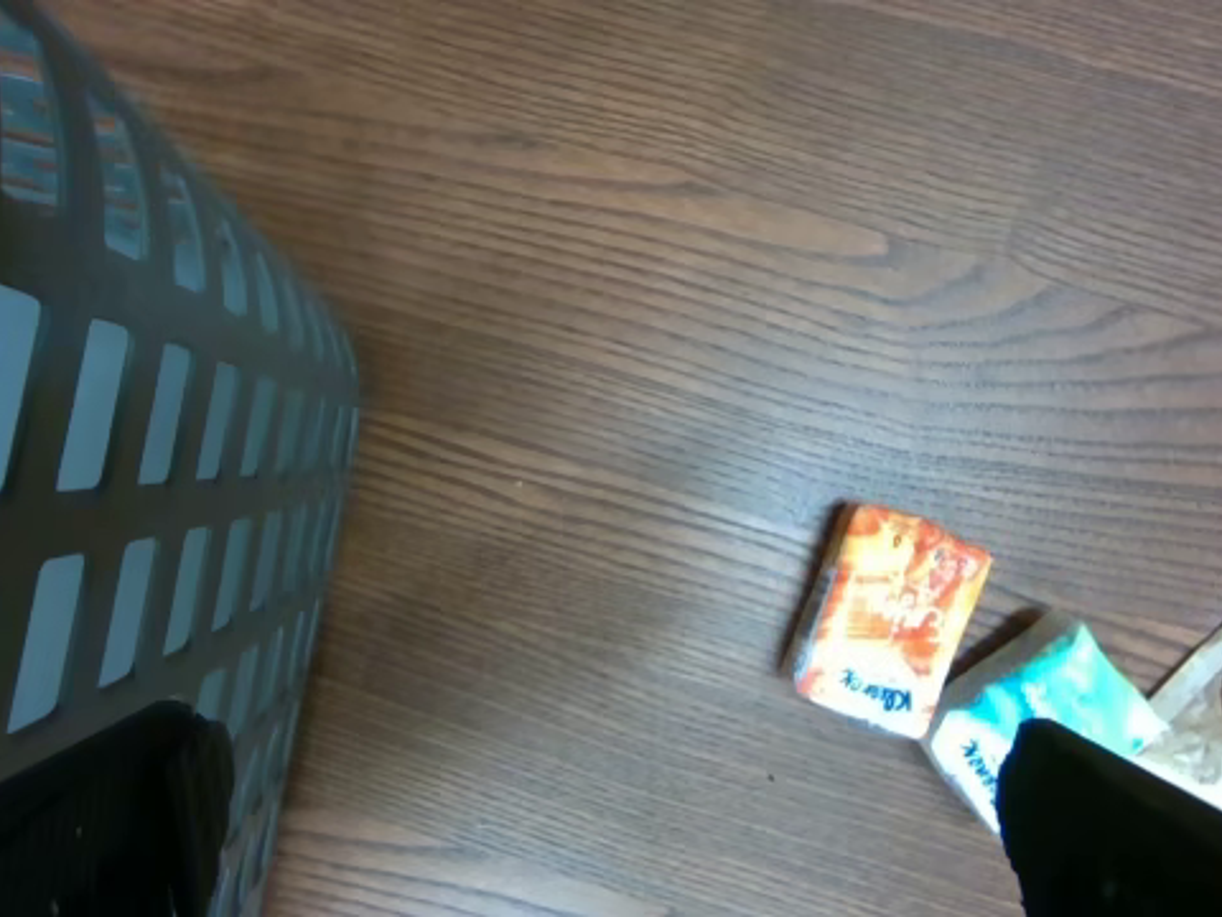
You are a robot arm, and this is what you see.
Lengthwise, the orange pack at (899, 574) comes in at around 8 cm.
